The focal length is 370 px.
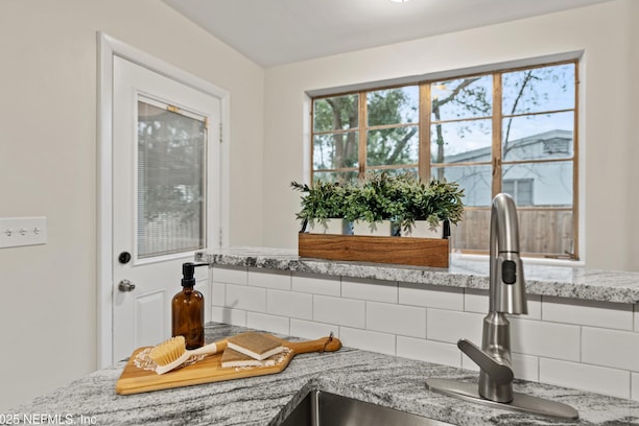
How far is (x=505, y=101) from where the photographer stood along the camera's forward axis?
2.67m

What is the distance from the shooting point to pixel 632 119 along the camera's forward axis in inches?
88.1

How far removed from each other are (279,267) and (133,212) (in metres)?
1.34

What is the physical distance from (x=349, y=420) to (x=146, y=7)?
2312 mm

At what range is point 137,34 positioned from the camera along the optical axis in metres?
2.02

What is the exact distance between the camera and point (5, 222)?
1.43 meters

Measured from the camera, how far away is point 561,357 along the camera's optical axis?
76cm

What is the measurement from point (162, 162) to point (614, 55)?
2816mm

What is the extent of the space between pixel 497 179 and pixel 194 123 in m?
2.15

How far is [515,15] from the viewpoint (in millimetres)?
2436

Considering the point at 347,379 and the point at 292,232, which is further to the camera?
the point at 292,232

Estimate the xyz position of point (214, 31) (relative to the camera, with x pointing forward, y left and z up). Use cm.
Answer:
(259, 74, 127)

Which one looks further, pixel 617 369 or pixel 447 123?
pixel 447 123

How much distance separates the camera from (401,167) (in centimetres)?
298

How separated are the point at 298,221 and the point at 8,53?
2125 millimetres

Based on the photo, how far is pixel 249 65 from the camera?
10.1ft

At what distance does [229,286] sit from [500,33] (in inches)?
99.4

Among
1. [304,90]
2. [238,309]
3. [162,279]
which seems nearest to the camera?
[238,309]

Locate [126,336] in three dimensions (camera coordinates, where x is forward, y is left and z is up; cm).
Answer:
(193, 101, -65)

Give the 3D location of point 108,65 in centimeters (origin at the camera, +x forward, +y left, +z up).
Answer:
(184, 105, 74)

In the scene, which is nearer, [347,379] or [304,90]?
[347,379]

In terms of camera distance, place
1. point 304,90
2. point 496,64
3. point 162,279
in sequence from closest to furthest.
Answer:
point 162,279, point 496,64, point 304,90

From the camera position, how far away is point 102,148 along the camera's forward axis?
1.82 metres
